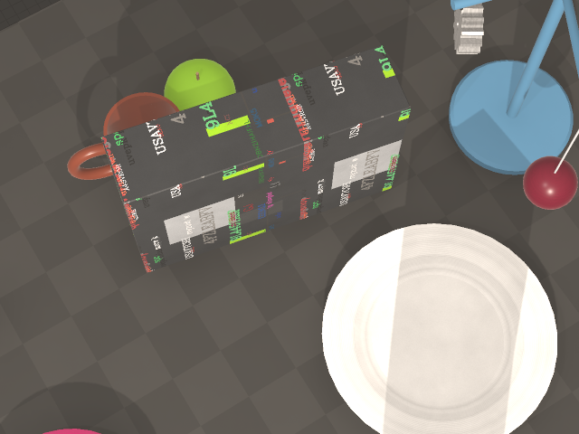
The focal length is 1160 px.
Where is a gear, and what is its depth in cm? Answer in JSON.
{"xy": [469, 30], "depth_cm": 80.8}
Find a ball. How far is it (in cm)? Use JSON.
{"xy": [550, 183], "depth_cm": 87.1}
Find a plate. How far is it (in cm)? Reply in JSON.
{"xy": [439, 334], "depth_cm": 96.2}
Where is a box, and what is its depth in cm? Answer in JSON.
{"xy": [260, 157], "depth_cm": 84.8}
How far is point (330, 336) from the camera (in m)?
0.948
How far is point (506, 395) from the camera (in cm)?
93.7
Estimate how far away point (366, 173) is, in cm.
95.5
